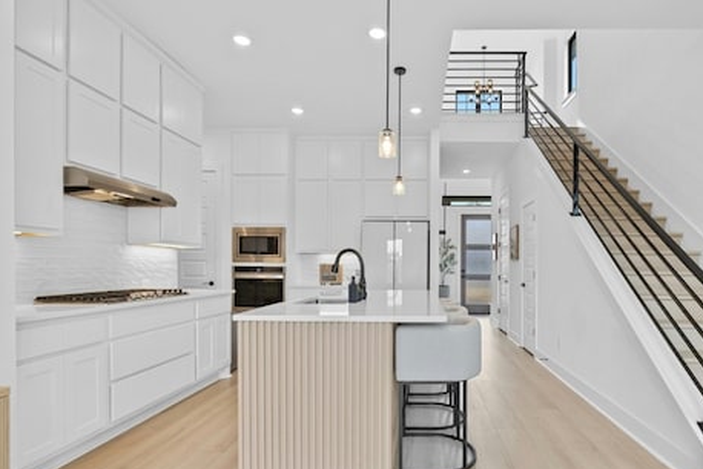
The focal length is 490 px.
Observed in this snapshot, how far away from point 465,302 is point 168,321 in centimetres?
821

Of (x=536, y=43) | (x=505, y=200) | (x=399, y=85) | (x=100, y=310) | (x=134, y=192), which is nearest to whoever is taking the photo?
(x=100, y=310)

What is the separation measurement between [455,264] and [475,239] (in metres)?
0.82

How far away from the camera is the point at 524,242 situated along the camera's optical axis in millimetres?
6067

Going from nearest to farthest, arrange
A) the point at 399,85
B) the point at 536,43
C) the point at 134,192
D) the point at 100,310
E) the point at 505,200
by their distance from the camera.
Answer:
the point at 100,310 → the point at 134,192 → the point at 399,85 → the point at 505,200 → the point at 536,43

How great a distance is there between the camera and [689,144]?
13.2ft

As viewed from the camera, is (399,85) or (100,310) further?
(399,85)

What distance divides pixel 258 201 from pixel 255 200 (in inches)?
1.7

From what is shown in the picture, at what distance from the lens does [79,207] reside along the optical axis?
3.78 metres

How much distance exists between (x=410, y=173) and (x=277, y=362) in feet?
13.7

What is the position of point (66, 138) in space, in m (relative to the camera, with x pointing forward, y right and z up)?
(3.23, -1.72, 0.57)

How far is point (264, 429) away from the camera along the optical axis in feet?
8.14

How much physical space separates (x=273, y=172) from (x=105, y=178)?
2.90 m

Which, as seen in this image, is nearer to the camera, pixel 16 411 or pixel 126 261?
pixel 16 411

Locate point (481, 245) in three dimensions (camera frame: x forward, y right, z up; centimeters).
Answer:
(1100, 300, -28)

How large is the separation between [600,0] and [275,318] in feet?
9.45

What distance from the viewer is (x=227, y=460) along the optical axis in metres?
2.80

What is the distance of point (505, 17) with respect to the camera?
11.2ft

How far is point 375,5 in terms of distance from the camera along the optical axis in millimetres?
3297

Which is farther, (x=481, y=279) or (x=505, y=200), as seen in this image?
(x=481, y=279)

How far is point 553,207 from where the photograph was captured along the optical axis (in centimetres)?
487

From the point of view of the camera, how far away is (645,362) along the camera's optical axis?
9.37ft

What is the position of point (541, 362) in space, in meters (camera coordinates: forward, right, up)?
(5.13, 2.09, -1.42)
